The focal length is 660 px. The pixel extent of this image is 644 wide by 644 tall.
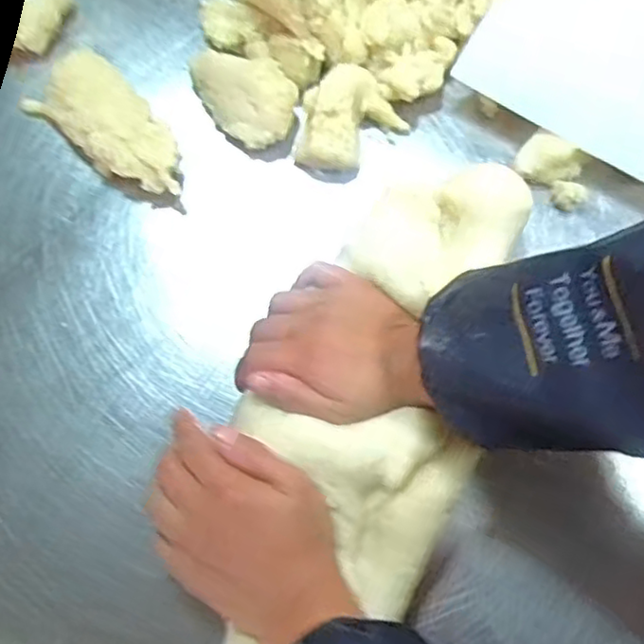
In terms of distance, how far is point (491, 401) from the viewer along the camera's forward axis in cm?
31.3

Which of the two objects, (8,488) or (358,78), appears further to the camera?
(358,78)

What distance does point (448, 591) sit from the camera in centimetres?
41.3

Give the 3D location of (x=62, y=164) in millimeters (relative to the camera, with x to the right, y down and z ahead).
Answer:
(-196, -119, 502)

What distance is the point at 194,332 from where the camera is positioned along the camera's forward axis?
0.467 m

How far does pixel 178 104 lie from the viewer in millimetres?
525

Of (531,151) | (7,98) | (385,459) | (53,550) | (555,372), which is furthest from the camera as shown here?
(7,98)

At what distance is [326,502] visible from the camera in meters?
0.376

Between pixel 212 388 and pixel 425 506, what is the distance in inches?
6.57

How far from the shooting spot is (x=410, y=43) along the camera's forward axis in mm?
505

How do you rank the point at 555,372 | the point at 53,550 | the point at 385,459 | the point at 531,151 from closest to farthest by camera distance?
1. the point at 555,372
2. the point at 385,459
3. the point at 53,550
4. the point at 531,151

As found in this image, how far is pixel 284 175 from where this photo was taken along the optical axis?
0.503 m

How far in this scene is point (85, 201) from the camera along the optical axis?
1.618 ft

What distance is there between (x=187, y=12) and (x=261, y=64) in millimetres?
118

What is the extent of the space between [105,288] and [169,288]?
46 mm

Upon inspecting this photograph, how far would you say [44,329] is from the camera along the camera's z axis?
1.543 feet

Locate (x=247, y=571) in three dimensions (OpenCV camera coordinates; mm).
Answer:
(-40, 134, 356)

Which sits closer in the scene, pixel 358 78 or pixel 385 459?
pixel 385 459

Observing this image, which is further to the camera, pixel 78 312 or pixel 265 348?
pixel 78 312

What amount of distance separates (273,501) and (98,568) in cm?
14.4

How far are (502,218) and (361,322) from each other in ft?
0.403

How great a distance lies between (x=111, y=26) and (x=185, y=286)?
0.239 m

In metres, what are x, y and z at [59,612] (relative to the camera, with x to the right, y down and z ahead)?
(-0.163, 0.180, 0.413)
